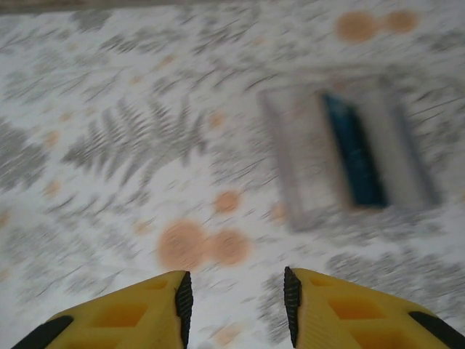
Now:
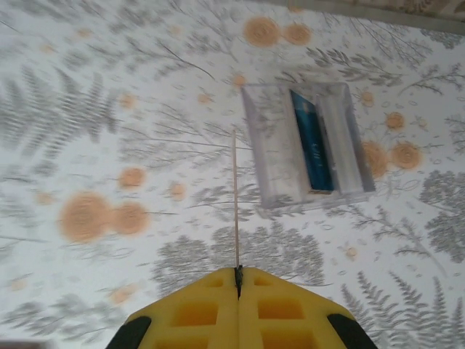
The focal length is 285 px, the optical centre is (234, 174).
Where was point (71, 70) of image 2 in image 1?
[159, 96]
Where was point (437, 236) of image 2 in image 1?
out of view
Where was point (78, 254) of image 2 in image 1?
hidden
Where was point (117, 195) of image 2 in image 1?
[213, 222]
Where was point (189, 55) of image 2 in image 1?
[276, 64]
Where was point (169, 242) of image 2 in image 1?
[275, 273]
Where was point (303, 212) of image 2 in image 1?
[441, 232]
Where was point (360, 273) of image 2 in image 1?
out of view
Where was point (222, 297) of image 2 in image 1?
on the gripper
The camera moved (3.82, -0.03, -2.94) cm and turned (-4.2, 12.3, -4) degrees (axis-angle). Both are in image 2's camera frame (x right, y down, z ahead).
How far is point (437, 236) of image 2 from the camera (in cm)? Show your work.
Match in image 1: out of view, so can't triangulate
Estimated depth ~ 27.4 cm
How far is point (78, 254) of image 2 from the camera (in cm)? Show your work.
Match in image 1: hidden, so can't triangulate
Estimated depth ~ 25.5 cm
